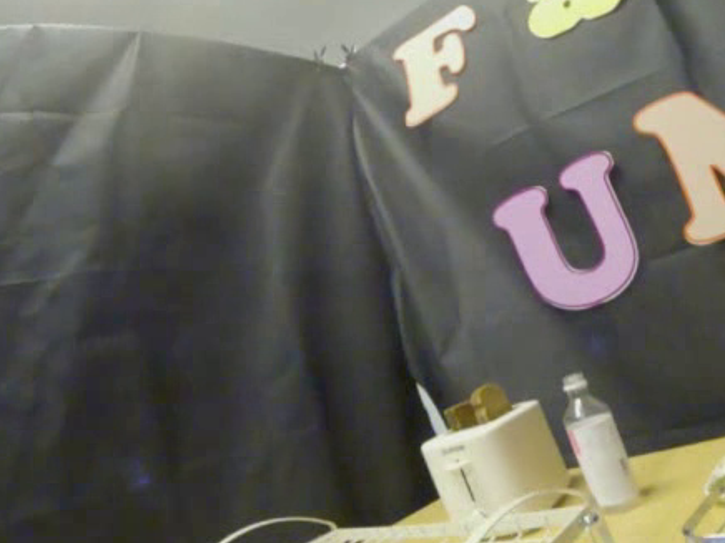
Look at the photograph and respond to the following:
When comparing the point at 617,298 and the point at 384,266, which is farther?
the point at 384,266

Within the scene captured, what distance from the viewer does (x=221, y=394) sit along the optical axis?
3.287ft

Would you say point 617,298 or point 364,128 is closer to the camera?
point 617,298

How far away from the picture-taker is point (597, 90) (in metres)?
0.948

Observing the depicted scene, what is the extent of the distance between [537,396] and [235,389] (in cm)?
61.4

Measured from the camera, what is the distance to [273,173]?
1.280m

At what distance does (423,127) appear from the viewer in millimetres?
1315

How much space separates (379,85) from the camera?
56.57 inches

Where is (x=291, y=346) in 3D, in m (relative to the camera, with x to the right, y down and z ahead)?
(-0.151, 0.165, 1.122)

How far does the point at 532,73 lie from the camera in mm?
1072

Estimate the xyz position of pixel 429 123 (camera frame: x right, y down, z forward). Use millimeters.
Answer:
(134, -409, 1298)

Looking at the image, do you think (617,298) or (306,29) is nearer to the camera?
(617,298)

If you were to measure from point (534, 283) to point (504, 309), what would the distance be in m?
0.099

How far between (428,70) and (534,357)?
0.861m

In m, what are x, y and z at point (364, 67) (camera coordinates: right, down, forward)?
(-0.056, -0.665, 1.502)

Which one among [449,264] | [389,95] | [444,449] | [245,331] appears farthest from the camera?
[389,95]

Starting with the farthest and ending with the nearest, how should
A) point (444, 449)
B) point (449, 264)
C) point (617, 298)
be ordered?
point (449, 264) → point (617, 298) → point (444, 449)

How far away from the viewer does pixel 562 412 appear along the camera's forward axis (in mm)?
996

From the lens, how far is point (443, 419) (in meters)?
1.195

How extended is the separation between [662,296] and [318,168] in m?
0.888

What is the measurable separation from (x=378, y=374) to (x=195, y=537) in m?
0.570

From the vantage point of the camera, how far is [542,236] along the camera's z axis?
3.395 feet

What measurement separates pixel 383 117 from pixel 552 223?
0.611 m
